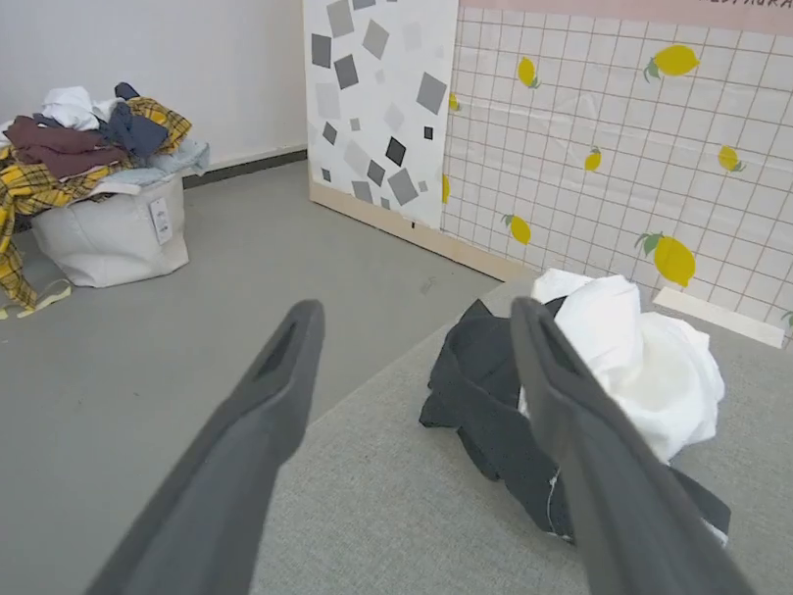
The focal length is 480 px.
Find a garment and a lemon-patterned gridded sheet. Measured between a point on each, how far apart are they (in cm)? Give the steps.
Garment: pixel (71, 149), depth ≈ 99.3 cm
Lemon-patterned gridded sheet: pixel (780, 173), depth ≈ 79.5 cm
Difference in the image plane ≈ 132.4 cm
Depth difference = 99.3 − 79.5 = 19.8 cm
Straight-line distance = √(difference in the image plane² + depth difference²) = √(132.4² + 19.8²) = 133.9 cm
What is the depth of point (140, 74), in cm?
148.7
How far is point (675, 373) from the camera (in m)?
0.281
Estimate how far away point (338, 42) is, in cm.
131.3
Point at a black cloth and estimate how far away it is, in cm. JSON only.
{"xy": [131, 129], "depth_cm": 107.7}
